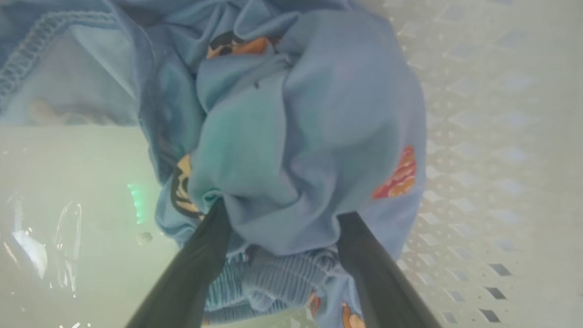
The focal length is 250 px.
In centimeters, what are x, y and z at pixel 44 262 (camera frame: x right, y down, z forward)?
(-12.6, 5.0, 11.8)

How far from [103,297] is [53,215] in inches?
2.09

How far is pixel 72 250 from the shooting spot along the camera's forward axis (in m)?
0.12

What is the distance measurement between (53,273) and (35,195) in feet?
0.14

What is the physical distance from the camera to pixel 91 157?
11.4 centimetres

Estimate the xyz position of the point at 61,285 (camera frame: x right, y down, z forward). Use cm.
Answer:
(-12.1, 6.4, 12.4)

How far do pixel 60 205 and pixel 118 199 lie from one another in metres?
0.03

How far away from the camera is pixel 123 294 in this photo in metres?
0.14

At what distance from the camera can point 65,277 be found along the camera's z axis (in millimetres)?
123

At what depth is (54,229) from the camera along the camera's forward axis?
117 mm

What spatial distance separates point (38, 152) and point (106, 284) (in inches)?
3.03

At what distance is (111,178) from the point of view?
120 millimetres

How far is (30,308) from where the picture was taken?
0.393ft

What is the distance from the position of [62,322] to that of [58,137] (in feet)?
0.33

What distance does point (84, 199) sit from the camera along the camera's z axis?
11.8cm

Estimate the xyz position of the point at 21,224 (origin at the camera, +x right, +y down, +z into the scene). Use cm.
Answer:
(-13.0, 2.9, 11.1)

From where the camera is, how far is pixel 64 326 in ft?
0.42

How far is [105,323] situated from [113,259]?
40mm
